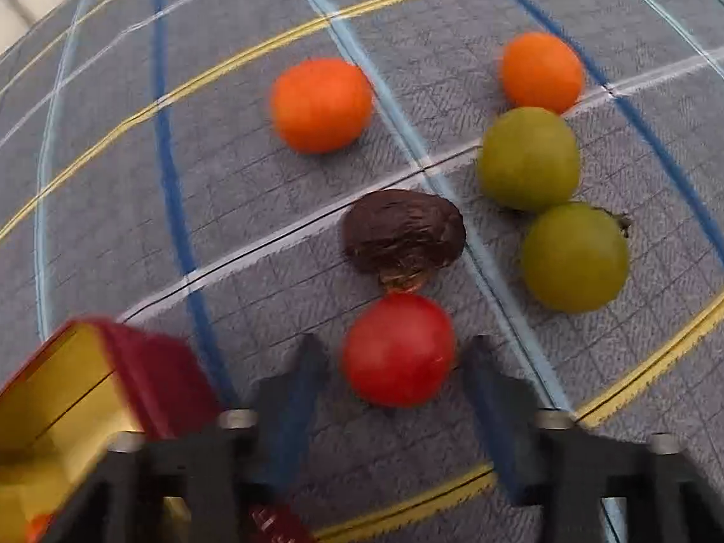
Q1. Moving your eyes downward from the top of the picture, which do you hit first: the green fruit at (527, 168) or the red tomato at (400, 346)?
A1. the green fruit

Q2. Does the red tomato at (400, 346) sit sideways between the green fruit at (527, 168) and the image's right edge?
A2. no

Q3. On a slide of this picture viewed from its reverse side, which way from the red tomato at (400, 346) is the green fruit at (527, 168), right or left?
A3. left

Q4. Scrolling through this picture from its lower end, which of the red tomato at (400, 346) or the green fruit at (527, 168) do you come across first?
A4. the red tomato

